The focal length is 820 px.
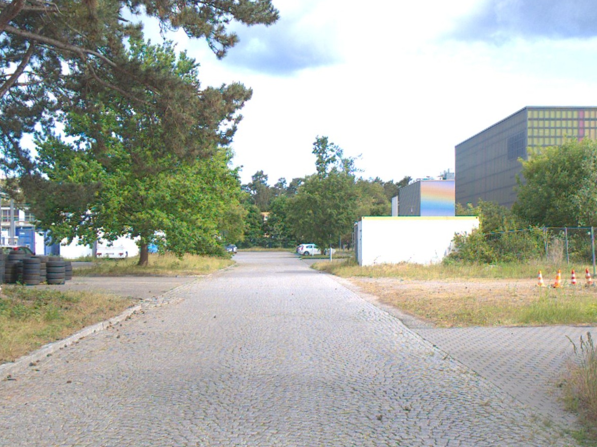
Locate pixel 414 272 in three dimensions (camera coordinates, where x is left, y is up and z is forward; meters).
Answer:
(-5.42, -2.18, 38.14)

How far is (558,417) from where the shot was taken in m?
7.26

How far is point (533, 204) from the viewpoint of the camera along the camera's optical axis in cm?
4316

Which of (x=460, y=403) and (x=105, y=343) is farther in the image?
(x=105, y=343)

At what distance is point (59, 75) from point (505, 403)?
22062mm

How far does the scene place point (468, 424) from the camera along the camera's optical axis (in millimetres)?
7012

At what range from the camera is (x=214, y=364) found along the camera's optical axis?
1039 cm

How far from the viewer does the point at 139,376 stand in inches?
379

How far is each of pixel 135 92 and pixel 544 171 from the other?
95.4ft

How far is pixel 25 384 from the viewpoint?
9561mm

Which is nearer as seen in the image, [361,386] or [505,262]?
[361,386]

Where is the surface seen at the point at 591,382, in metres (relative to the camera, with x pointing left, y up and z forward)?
(-2.90, -1.50, 8.07)

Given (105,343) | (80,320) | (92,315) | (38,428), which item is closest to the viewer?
(38,428)

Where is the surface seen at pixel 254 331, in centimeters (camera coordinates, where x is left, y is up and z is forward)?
(78, -182, 1453)

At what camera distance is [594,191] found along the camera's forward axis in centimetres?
4077

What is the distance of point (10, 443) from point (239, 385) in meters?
3.03

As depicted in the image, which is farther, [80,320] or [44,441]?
[80,320]

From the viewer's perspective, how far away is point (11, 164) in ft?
81.3

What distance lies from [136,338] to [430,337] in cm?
496

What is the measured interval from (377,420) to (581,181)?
37.9m

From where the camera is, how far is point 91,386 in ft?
29.7

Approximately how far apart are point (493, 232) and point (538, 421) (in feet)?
121

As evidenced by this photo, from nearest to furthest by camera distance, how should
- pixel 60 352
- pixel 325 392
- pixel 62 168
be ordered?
1. pixel 325 392
2. pixel 60 352
3. pixel 62 168
